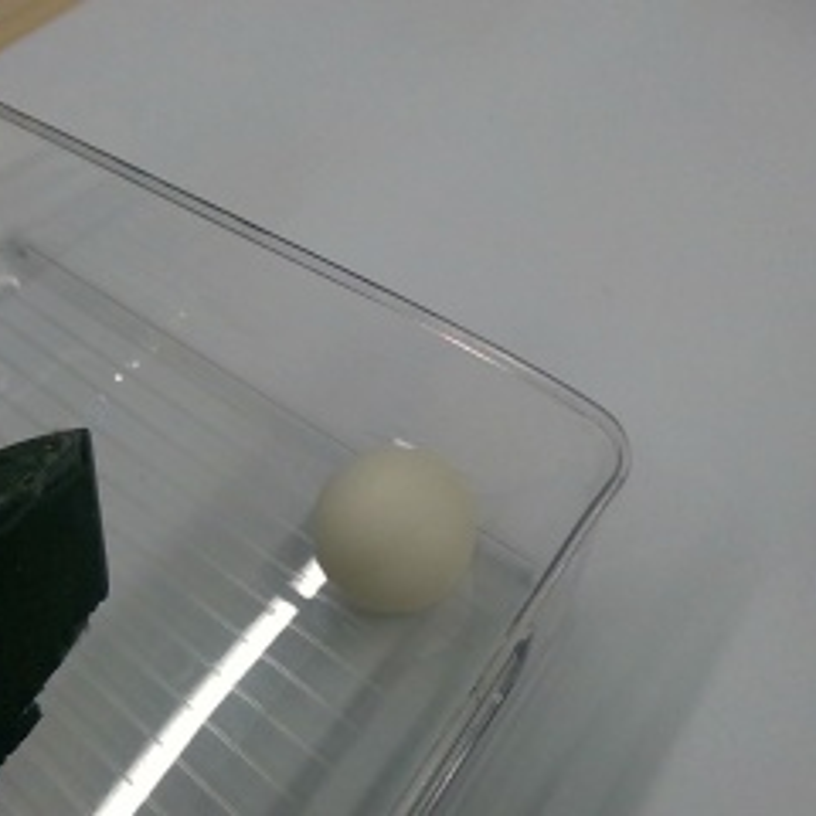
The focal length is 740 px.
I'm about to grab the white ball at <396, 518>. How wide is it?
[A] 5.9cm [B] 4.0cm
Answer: [B] 4.0cm
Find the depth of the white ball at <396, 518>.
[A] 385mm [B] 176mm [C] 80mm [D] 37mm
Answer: [B] 176mm
